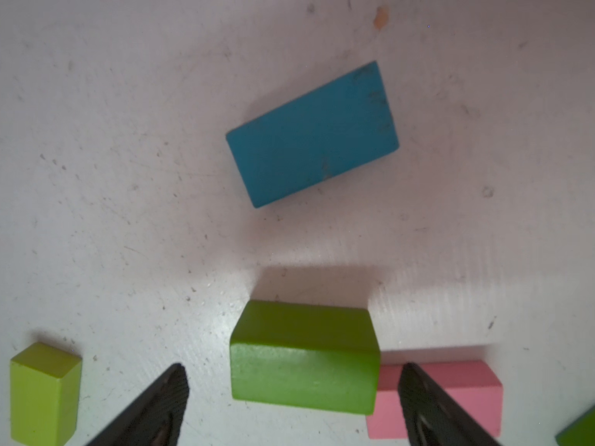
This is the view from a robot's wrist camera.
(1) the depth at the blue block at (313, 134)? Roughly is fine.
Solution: Approximately 4in
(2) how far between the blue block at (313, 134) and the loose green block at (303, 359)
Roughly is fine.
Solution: Approximately 3in
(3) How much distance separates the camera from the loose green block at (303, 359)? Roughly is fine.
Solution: Approximately 4in
